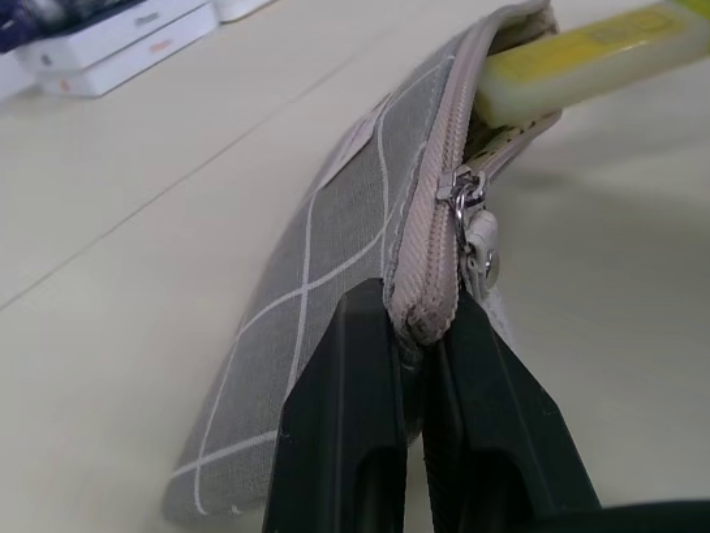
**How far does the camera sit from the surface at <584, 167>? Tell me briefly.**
Maybe 22.0 cm.

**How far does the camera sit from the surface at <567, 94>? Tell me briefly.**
Maybe 16.6 cm.

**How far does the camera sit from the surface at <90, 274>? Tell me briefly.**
Maybe 24.7 cm.

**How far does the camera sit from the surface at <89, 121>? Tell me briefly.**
Maybe 42.0 cm.

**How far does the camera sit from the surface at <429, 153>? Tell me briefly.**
Maybe 9.5 cm.

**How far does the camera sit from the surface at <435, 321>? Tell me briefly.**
Maybe 7.2 cm.

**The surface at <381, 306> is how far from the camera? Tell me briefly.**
Looks like 7.5 cm.

